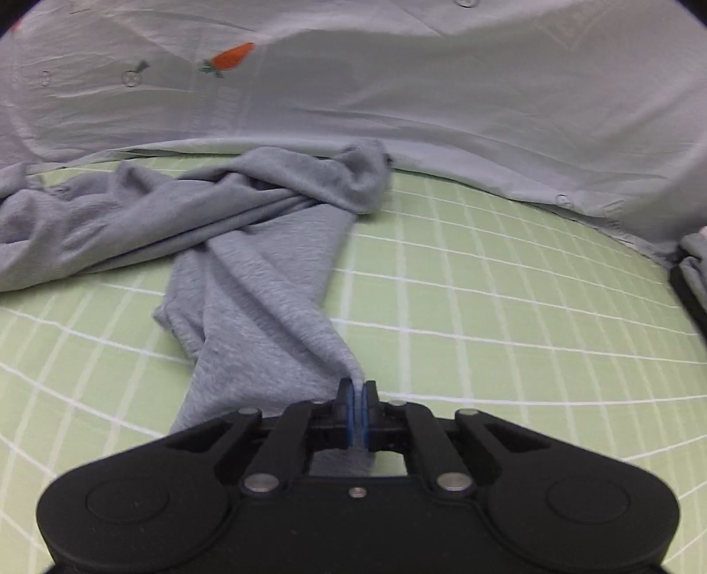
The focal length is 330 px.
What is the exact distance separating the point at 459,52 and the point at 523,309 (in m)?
0.286

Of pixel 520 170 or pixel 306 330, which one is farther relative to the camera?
pixel 520 170

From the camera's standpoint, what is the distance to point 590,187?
0.347 metres

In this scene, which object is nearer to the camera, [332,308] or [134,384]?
[134,384]

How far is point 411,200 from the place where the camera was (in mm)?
322

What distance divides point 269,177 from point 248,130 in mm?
165

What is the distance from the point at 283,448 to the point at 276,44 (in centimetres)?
37.8

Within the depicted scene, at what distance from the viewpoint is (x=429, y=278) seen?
24.5 cm

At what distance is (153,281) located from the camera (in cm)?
19.8

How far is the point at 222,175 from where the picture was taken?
0.795ft

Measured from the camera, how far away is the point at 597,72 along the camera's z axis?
0.242 m

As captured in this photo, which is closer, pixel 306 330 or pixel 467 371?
pixel 306 330

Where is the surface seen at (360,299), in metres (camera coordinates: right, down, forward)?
(0.000, -0.005, 0.220)

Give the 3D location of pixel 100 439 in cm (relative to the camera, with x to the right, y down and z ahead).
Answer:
(-14.0, 7.1, 12.4)

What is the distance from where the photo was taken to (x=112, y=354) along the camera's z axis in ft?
0.523

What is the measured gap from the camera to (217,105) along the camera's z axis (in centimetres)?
31.6

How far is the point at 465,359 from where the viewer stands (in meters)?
0.200

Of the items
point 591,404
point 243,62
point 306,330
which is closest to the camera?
point 306,330

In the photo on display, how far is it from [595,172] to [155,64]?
0.576 m

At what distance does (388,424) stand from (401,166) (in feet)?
1.098

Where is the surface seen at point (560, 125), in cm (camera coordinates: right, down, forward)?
(24.8, -22.7, 30.8)

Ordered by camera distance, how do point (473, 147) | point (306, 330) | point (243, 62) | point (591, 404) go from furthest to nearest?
point (473, 147)
point (243, 62)
point (591, 404)
point (306, 330)

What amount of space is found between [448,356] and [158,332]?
182 millimetres
